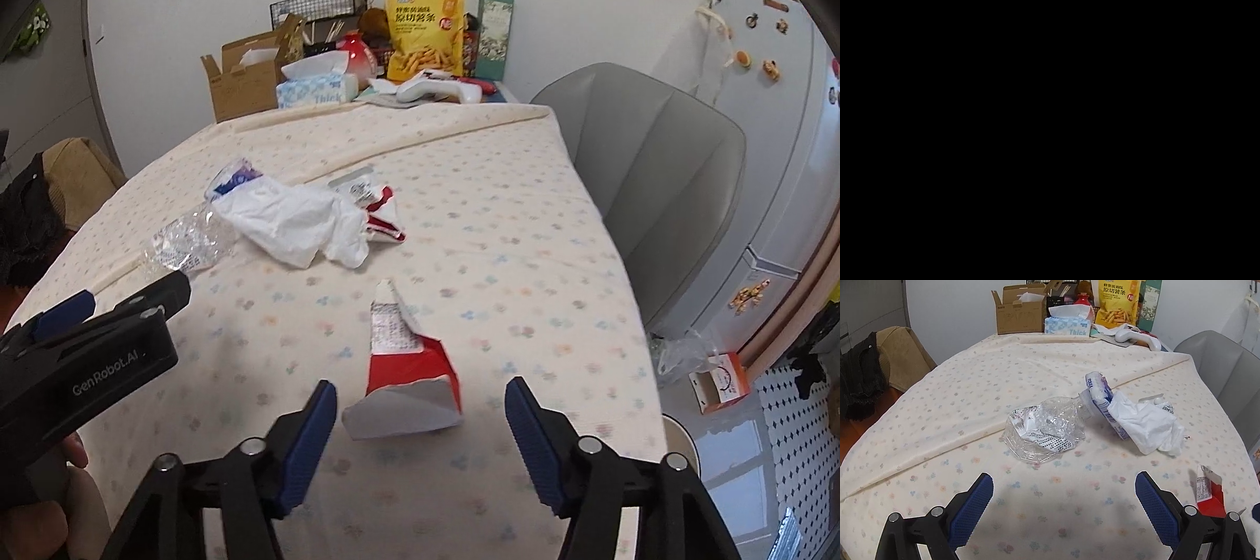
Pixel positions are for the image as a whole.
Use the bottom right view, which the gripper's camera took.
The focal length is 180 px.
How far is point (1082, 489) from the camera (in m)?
0.159
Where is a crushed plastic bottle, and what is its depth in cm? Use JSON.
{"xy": [1044, 430], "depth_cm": 18.8}
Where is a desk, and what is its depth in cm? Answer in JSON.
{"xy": [947, 401], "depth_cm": 25.1}
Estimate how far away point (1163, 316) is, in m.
0.758
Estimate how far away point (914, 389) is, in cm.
27.0
